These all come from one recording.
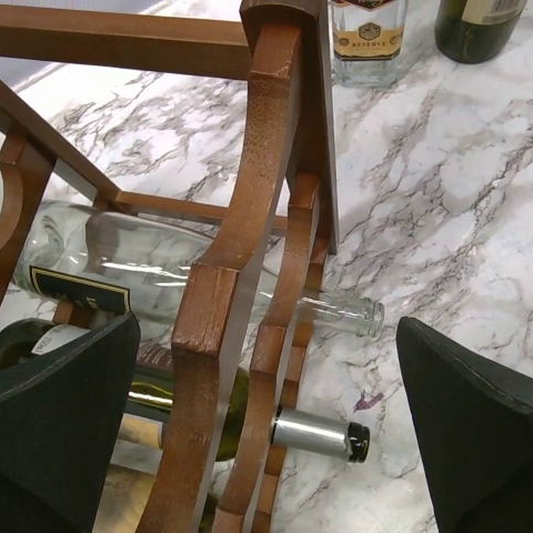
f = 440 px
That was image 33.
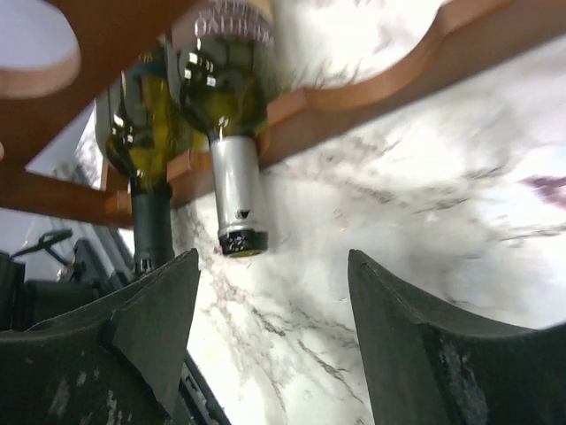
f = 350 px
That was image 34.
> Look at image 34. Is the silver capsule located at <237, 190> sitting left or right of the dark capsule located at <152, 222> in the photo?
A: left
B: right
B
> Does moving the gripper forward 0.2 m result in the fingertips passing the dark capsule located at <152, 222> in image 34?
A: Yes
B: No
A
